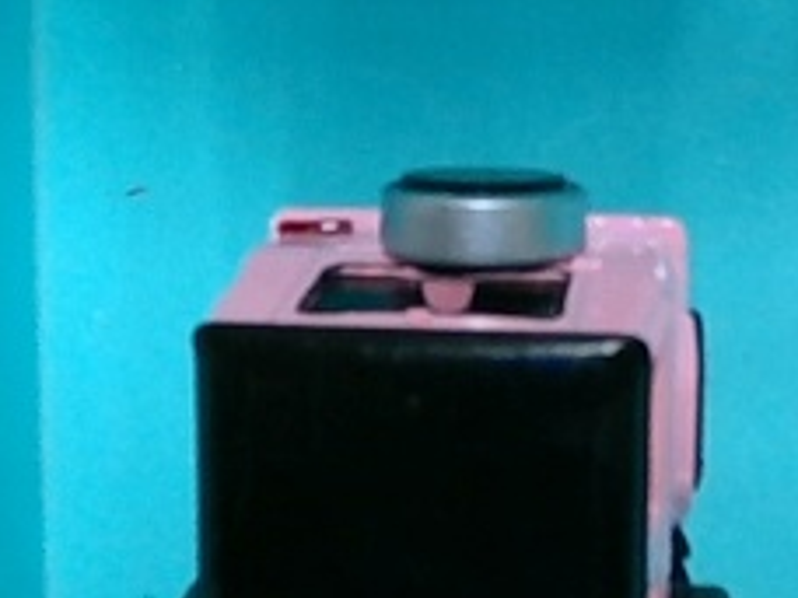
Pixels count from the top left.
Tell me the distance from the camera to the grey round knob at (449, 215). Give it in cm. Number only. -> 13.8
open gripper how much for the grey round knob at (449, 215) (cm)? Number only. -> 1.1
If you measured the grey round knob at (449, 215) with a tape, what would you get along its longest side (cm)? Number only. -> 2.1
